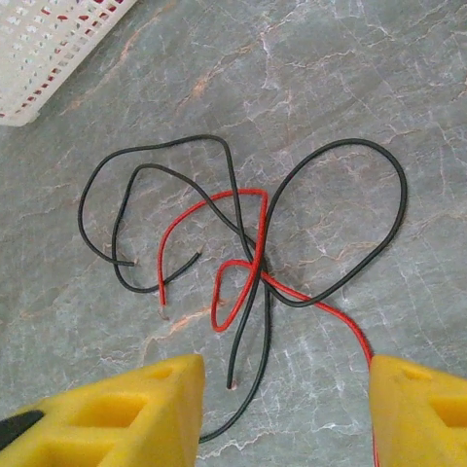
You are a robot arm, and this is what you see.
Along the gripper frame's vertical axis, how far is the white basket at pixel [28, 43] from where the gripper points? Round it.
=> 0.08 metres up
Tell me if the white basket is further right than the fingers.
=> no
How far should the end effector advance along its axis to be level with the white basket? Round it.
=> around 0.29 metres
